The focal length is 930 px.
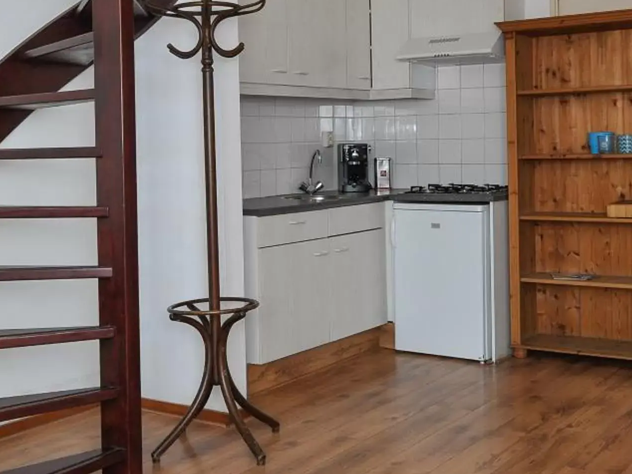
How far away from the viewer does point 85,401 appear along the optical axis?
317 centimetres

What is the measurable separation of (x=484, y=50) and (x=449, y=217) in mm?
1022

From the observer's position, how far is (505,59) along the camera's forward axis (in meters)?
5.39

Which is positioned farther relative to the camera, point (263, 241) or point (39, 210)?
point (263, 241)

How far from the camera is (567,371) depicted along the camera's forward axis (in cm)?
511

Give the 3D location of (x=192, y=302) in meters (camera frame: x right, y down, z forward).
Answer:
(-0.52, 0.27, 3.89)

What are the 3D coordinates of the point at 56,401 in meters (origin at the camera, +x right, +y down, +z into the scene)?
(-0.86, 0.54, 3.11)

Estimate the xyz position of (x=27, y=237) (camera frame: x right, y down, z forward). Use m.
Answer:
(-1.28, 0.00, 4.12)

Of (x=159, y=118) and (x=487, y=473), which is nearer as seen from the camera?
(x=487, y=473)

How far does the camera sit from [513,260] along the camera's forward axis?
537 centimetres

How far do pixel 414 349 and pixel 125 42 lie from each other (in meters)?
2.95

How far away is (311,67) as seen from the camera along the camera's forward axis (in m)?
5.39

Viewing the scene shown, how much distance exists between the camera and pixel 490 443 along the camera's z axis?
391cm

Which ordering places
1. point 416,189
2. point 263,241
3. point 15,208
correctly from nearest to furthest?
point 15,208 → point 263,241 → point 416,189

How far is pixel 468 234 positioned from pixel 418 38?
4.33ft

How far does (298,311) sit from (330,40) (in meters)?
1.72

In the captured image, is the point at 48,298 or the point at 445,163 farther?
the point at 445,163

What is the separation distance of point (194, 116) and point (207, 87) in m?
0.33

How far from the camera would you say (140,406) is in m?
3.55

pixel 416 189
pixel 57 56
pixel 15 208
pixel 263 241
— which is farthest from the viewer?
pixel 416 189

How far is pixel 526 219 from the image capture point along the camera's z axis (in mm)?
5406

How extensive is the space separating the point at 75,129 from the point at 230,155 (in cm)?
75

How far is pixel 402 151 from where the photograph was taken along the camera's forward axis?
244 inches
